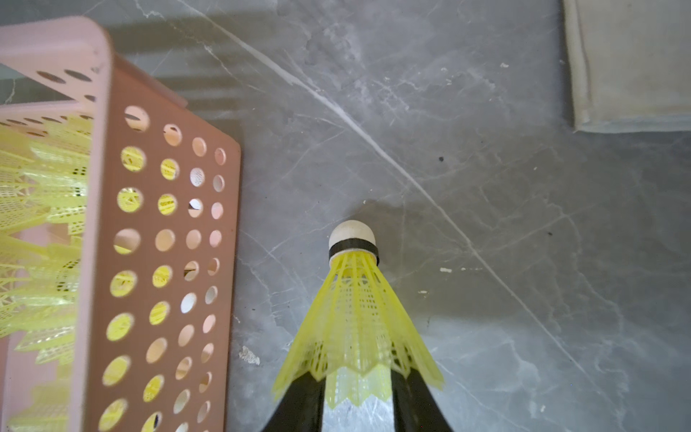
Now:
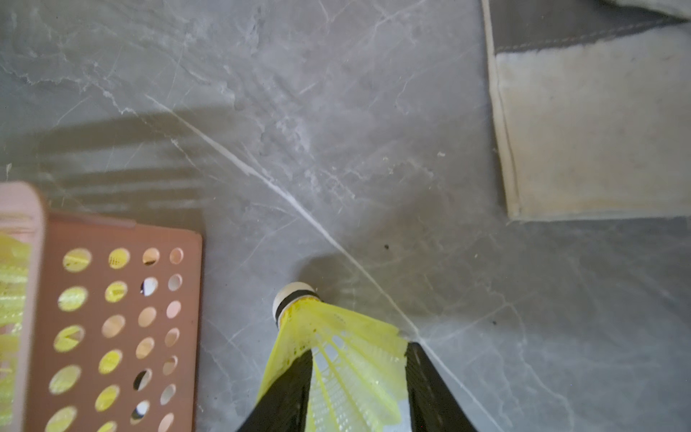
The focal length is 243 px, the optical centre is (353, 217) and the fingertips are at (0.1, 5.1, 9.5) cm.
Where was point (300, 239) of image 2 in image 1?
[347, 151]
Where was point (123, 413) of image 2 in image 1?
[175, 298]
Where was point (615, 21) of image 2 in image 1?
out of view
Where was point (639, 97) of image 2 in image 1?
out of view
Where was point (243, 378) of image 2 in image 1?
[283, 290]
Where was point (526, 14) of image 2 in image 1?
out of view
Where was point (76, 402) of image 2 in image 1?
[136, 269]
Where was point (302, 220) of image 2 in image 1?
[350, 132]
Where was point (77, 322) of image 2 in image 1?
[137, 185]
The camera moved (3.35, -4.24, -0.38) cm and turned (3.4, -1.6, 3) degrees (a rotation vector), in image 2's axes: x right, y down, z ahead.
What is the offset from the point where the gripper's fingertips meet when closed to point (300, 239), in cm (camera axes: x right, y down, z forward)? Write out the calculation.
Match in image 1: (347, 151)
Lens distortion: small, but non-square pixels can throw off triangulation
Estimated depth: about 15.7 cm
Right of the camera = (x - centre x) * depth / focal length = (300 - 353) * 15.7 / 243 = -3.4 cm
Down from the camera = (y - centre y) * depth / focal length = (239 - 217) * 15.7 / 243 = 1.4 cm
Offset = (right, down, depth) - fingertips = (-3.4, 1.4, 15.7) - (0.1, 5.1, 9.5) = (-3.5, -3.7, 6.2) cm
Between the fingers? no
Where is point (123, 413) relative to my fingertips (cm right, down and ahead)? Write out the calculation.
Match in image 1: (175, 298)
Lens distortion: small, but non-square pixels can throw off triangulation
Estimated depth: about 11.8 cm
Right of the camera: about -11.2 cm
Down from the camera: about 8.9 cm
Offset = (right, down, depth) - fingertips = (-11.2, 8.9, 11.8) - (0.1, 5.1, 9.5) = (-11.3, 3.8, 2.3) cm
Between the fingers? no
